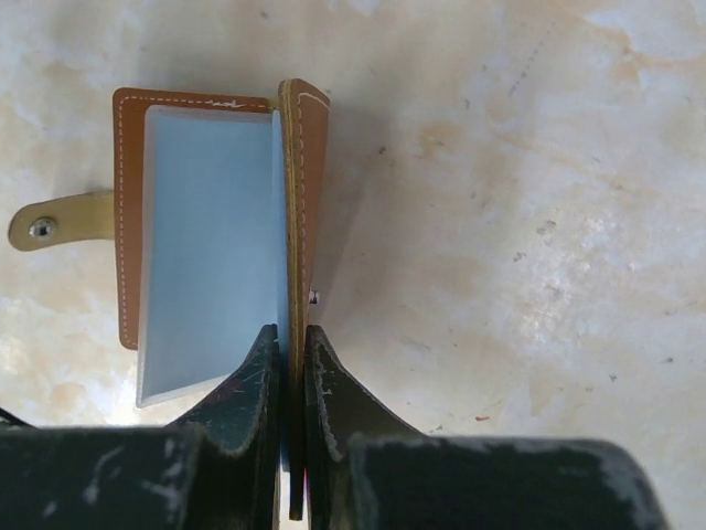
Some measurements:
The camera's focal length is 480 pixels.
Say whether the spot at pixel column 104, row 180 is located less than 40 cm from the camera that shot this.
Yes
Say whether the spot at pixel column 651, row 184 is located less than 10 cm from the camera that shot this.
No
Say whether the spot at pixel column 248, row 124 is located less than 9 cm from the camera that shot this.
No
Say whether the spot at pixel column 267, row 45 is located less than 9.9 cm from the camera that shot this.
No
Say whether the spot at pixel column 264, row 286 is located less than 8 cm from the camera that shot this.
No
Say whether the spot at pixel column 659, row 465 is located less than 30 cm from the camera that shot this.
Yes
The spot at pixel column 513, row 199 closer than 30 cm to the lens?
Yes
